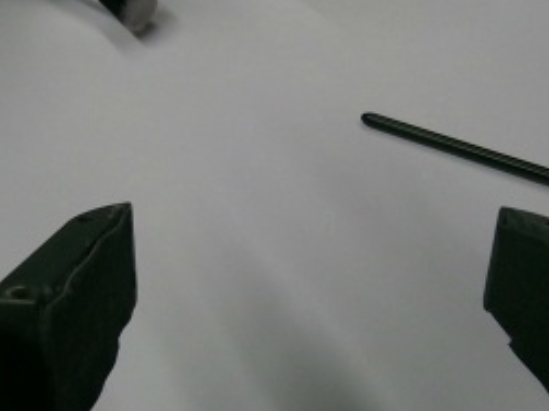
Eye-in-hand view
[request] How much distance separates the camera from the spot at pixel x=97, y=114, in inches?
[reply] ~9.0in
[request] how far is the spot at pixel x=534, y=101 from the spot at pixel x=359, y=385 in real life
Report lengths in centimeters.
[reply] ~14.3cm
